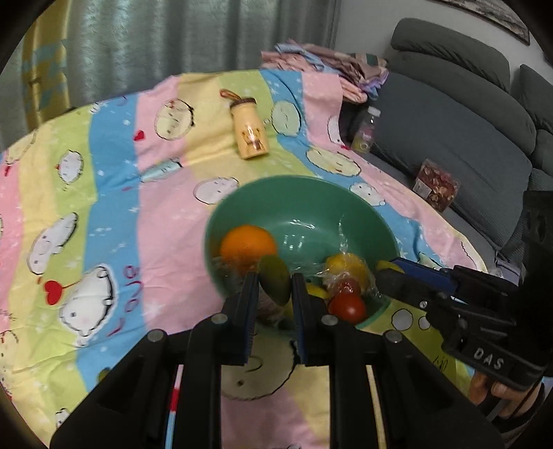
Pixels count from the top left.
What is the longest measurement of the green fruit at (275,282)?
I'd say 3 cm.
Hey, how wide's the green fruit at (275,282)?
Just about 2 cm.
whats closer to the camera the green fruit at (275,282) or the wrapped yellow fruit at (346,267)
The green fruit is in front.
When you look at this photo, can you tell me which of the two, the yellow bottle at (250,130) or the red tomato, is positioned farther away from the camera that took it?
The yellow bottle is the farther one.
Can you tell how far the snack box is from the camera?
44 cm, roughly.
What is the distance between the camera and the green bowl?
The camera is 30 cm from the green bowl.
